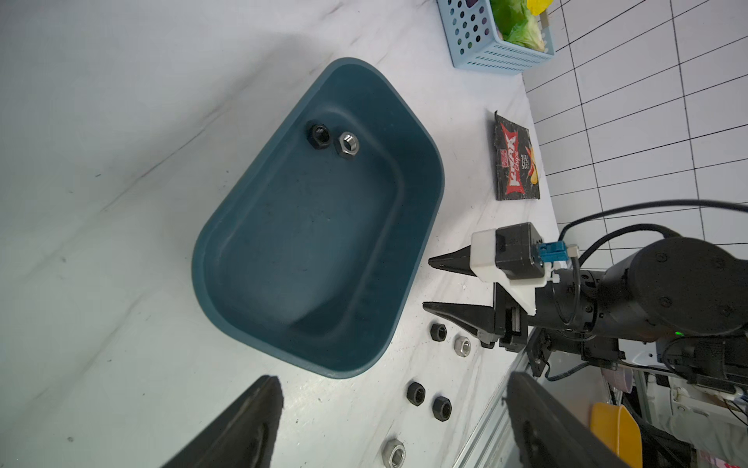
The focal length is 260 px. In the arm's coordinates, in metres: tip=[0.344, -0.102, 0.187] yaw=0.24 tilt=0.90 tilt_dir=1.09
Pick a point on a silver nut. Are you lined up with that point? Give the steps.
Silver nut: at (348, 145)
Going straight down, the gripper lands at: (261, 326)
Error right in the picture ≈ 0.077 m
Error up in the picture ≈ 0.175 m
Picture right, in the arm's axes = (cos(yaw), sin(yaw)) = (cos(0.24), sin(0.24)) = (0.971, 0.238)
Picture up, in the arm's axes = (-sin(yaw), cos(yaw)) = (-0.238, 0.971)
Move = error right · picture right + error up · picture up = 0.077 · (0.971, 0.238) + 0.175 · (-0.238, 0.971) = (0.033, 0.188) m
Goal = tip + move = (0.344, -0.102) + (0.033, 0.188) = (0.377, 0.086) m
Length of the move = √(0.033² + 0.188²) = 0.191 m
Lined up (within 0.02 m)? 0.191 ≥ 0.02, so no
